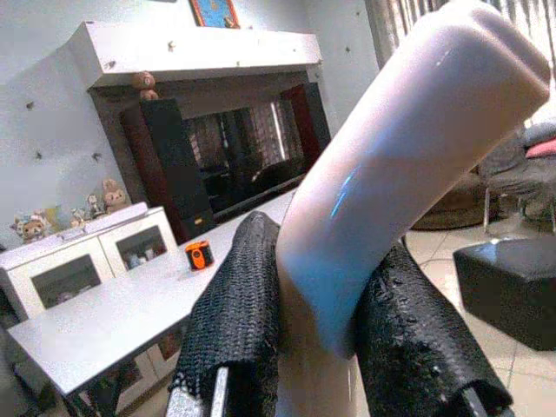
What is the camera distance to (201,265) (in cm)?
105.7

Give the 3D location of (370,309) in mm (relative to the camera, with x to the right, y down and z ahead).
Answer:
(17, 20, 67)

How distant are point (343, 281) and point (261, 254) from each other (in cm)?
1.8

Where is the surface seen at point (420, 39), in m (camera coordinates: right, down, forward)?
(0.025, -0.029, 0.061)

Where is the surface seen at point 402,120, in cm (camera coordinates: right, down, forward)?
(2.1, -1.5, 6.0)

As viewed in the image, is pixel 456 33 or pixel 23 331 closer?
pixel 456 33

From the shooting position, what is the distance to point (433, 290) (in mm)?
67

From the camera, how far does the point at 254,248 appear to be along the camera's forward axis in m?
0.07

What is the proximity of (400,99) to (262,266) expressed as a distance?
40 millimetres

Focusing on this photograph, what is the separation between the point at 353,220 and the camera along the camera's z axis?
0.07m

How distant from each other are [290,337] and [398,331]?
0.081 feet

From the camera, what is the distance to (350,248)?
0.07 m

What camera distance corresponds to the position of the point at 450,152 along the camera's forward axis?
61 millimetres

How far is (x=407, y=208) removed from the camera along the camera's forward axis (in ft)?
0.21

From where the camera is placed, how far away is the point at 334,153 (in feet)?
0.22

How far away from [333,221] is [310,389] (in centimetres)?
4.3

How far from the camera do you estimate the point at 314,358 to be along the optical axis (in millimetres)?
77

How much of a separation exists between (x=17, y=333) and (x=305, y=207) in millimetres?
1256

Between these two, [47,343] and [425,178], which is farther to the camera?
[47,343]

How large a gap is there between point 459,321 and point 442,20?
0.05 m

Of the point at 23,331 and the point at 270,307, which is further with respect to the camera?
the point at 23,331
